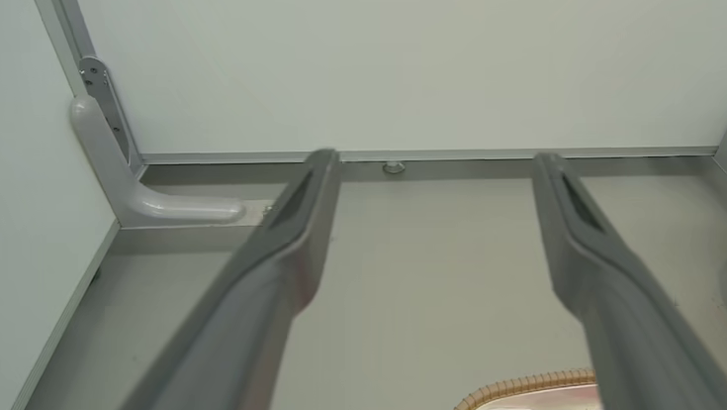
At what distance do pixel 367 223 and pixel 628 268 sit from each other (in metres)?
0.676

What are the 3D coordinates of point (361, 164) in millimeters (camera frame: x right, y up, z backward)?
(0, 71, -845)

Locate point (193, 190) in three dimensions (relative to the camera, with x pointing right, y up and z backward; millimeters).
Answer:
(-262, 25, -793)

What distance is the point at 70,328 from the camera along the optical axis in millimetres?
642

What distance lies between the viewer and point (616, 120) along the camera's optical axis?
70.1cm

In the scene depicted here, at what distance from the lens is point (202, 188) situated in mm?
798

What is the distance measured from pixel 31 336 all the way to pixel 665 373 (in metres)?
0.572

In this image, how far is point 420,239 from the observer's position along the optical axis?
719mm

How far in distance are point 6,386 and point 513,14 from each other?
660 mm

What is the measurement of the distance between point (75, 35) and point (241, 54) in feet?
0.650

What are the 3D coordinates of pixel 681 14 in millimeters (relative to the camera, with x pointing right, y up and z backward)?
(434, 256, -581)

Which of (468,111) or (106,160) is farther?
(468,111)

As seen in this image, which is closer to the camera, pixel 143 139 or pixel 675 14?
pixel 675 14

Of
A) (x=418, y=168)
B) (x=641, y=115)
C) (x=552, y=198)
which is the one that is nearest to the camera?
(x=552, y=198)

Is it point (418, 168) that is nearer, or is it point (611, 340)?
point (611, 340)

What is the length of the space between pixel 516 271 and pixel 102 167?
0.537 metres

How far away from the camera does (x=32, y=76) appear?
479 mm

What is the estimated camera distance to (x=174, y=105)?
0.687 meters

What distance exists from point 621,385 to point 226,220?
62.9 centimetres

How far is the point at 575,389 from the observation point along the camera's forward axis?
41.0 cm

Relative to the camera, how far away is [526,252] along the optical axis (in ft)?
2.276

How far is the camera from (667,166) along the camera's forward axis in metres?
0.816

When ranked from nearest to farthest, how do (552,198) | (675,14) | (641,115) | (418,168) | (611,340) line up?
(611,340), (552,198), (675,14), (641,115), (418,168)
